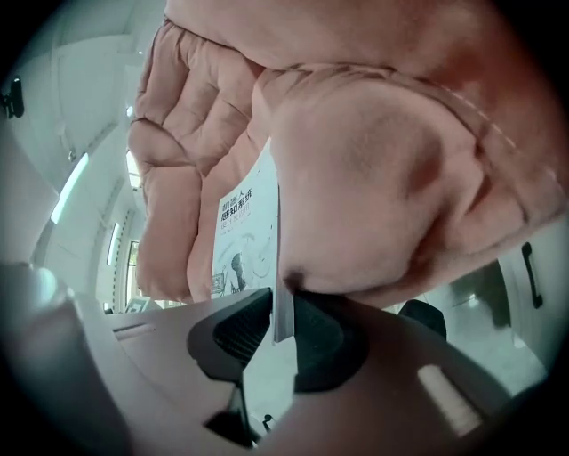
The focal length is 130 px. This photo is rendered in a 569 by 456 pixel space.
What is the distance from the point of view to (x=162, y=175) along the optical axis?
310 mm

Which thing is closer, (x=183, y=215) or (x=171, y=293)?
(x=171, y=293)

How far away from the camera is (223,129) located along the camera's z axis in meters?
0.288

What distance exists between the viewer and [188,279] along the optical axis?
9.26 inches

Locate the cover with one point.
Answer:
(246, 233)

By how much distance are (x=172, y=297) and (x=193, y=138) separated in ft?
1.398

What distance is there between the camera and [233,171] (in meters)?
0.286

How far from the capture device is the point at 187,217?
288 millimetres

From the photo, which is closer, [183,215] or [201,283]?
[201,283]

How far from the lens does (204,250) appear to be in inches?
9.67

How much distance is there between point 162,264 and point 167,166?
31.0 cm

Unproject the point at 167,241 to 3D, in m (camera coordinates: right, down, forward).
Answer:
(-0.257, 0.040, 0.247)

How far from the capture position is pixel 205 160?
341mm

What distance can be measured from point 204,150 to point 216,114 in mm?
106

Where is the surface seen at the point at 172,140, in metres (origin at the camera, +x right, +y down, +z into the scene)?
(-0.365, -0.280, 0.333)

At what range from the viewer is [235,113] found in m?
0.260

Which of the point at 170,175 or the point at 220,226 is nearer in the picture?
the point at 220,226

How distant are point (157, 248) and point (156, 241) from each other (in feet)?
0.055
